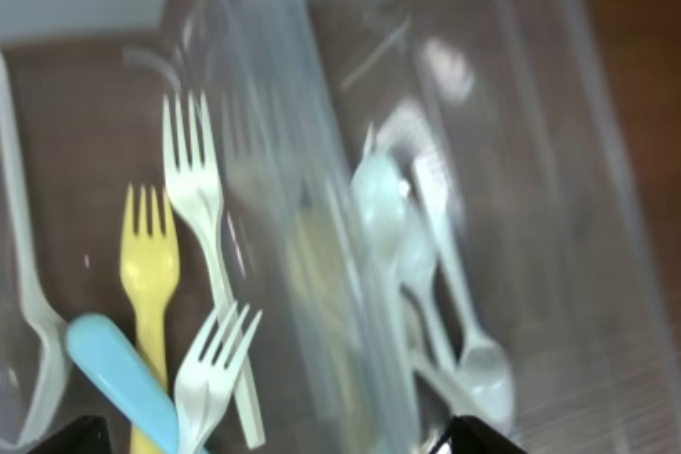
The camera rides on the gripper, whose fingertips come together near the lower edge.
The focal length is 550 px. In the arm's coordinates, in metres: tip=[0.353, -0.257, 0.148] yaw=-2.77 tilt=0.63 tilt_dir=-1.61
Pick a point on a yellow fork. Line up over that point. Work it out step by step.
Yellow fork: pixel (151, 242)
Going straight down, the gripper lands at: (181, 362)
Error right in the picture ~ -0.015 m
Error up in the picture ~ 0.054 m
Picture right, in the arm's axes = (cos(yaw), sin(yaw)) = (cos(-2.77), sin(-2.77)) = (-0.932, -0.363)
Picture up, in the arm's axes = (-sin(yaw), cos(yaw)) = (0.363, -0.932)
Move = error right * picture right + error up * picture up = -0.015 * (-0.932, -0.363) + 0.054 * (0.363, -0.932) = (0.034, -0.045) m
New position = tip + move = (0.353, -0.257) + (0.034, -0.045) = (0.387, -0.302) m
Distance to move = sqrt(0.034**2 + (-0.045)**2) = 0.056 m
Lined up to begin with (within 0.02 m)? 0.056 >= 0.02, so no
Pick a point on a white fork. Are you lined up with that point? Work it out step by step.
White fork: pixel (191, 171)
Going straight down, the gripper lands at: (181, 362)
Error right in the picture ~ 0.003 m
Error up in the picture ~ 0.089 m
Picture right, in the arm's axes = (cos(yaw), sin(yaw)) = (cos(-2.77), sin(-2.77)) = (-0.932, -0.363)
Picture up, in the arm's axes = (-sin(yaw), cos(yaw)) = (0.363, -0.932)
Move = error right * picture right + error up * picture up = 0.003 * (-0.932, -0.363) + 0.089 * (0.363, -0.932) = (0.030, -0.084) m
New position = tip + move = (0.353, -0.257) + (0.030, -0.084) = (0.383, -0.341) m
Distance to move = sqrt(0.030**2 + (-0.084)**2) = 0.089 m
Lined up (within 0.02 m)? 0.089 >= 0.02, so no
